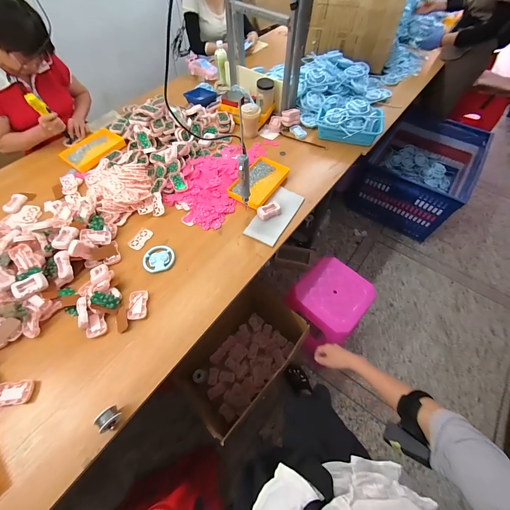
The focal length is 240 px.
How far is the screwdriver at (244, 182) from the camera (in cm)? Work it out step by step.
Edges: (243, 152), (245, 205)
Real size across the view ≈ 17.3 cm
Apparent size = sqrt((245 - 243)^2 + (205 - 152)^2) = 53 px
Depth = focal length * real size / apparent size = 240 * 17.3 / 53 = 78.3 cm
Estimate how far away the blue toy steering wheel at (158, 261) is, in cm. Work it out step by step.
Edges: (142, 259), (175, 259)
Real size across the view ≈ 11.4 cm
Apparent size = 175 - 142 = 33 px
Depth = focal length * real size / apparent size = 240 * 11.4 / 33 = 82.9 cm
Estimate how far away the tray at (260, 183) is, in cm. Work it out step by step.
Edges: (276, 162), (240, 202)
Real size across the view ≈ 22.1 cm
Apparent size = sqrt((276 - 240)^2 + (202 - 162)^2) = 54 px
Depth = focal length * real size / apparent size = 240 * 22.1 / 54 = 98.2 cm
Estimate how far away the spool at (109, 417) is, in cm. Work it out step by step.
Edges: (94, 425), (120, 409)
Real size across the view ≈ 7.4 cm
Apparent size = sqrt((120 - 94)^2 + (425 - 409)^2) = 31 px
Depth = focal length * real size / apparent size = 240 * 7.4 / 31 = 57.3 cm
